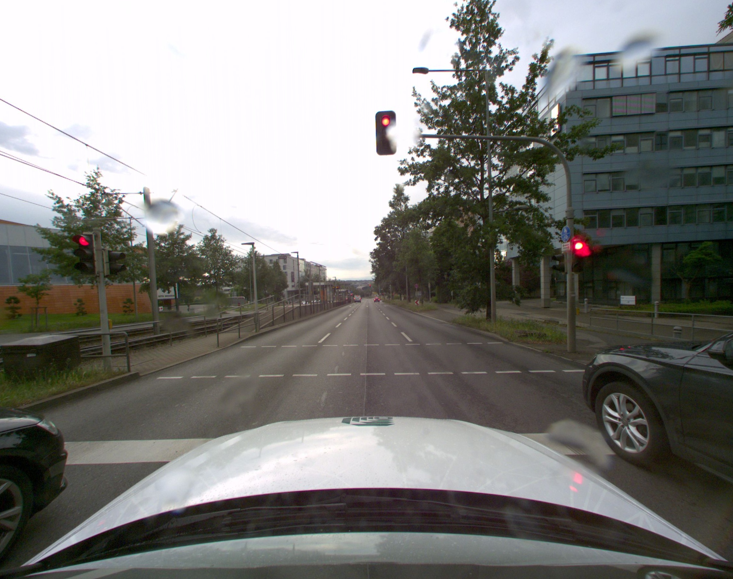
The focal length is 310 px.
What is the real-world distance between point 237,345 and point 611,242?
3370cm

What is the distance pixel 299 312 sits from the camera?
24388mm

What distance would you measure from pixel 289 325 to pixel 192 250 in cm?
3120

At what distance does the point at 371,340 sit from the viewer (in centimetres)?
1138

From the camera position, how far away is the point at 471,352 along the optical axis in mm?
8719

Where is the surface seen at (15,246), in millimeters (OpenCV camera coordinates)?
(-41629, -5076, 36677)

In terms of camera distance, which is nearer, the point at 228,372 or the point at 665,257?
the point at 228,372

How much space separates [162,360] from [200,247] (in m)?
50.2

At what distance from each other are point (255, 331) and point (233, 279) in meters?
40.9

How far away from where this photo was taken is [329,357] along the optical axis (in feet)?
27.0

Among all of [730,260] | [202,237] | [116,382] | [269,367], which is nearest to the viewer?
[116,382]

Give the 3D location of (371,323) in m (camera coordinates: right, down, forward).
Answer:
(0.33, 2.08, 18.98)

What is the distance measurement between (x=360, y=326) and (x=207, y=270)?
41455 mm

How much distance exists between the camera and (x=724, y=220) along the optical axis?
1147 inches

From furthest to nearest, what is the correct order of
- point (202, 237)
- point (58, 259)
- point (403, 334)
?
point (202, 237) > point (58, 259) > point (403, 334)

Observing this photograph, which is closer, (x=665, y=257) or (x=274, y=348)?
(x=274, y=348)

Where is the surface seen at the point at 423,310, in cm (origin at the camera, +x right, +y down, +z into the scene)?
(625, 225, 3441)

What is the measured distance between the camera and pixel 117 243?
3254 centimetres

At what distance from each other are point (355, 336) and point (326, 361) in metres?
5.11

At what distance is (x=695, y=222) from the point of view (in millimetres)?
29182

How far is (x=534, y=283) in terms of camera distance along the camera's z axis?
55899mm

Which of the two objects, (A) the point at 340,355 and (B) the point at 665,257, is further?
(B) the point at 665,257

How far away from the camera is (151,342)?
474 inches
